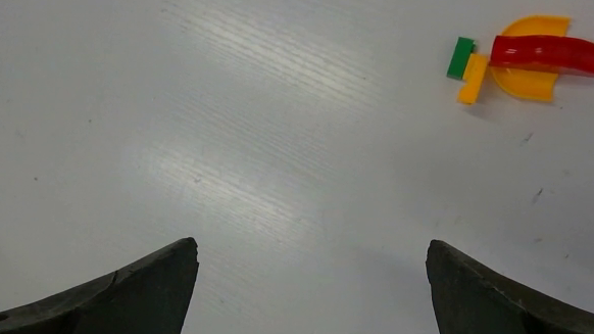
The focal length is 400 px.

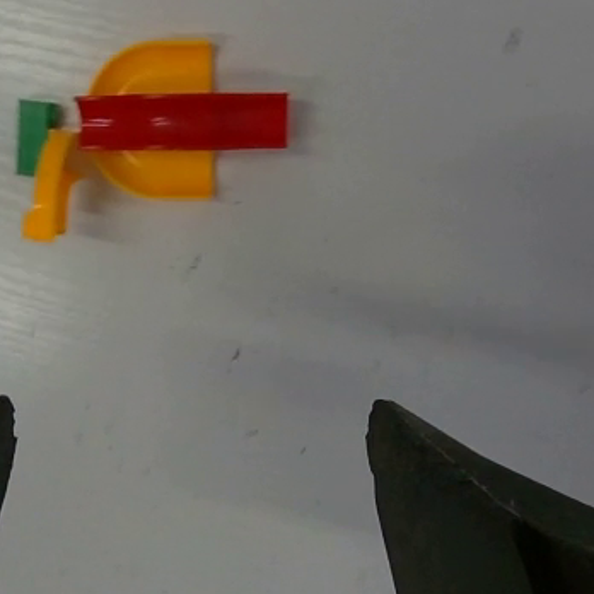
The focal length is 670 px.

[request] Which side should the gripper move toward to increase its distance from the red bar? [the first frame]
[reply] Left
